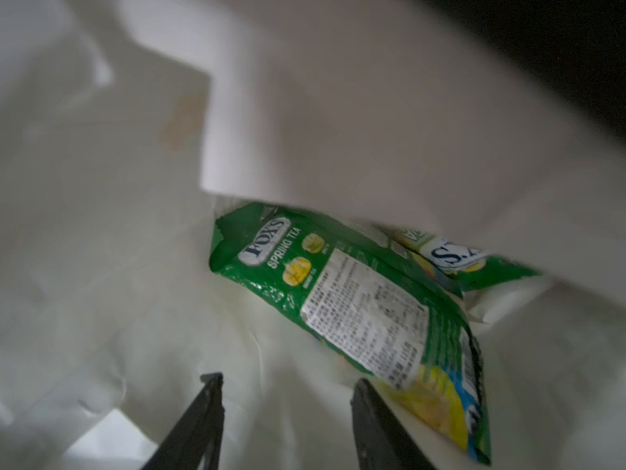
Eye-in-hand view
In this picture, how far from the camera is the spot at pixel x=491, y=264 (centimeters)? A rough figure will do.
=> 19 centimeters
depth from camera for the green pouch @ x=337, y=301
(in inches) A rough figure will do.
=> 5 inches
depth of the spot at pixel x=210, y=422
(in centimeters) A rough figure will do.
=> 7 centimeters
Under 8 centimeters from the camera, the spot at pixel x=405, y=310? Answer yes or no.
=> No
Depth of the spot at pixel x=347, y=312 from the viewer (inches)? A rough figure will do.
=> 5 inches
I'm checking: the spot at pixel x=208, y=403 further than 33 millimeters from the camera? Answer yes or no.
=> Yes
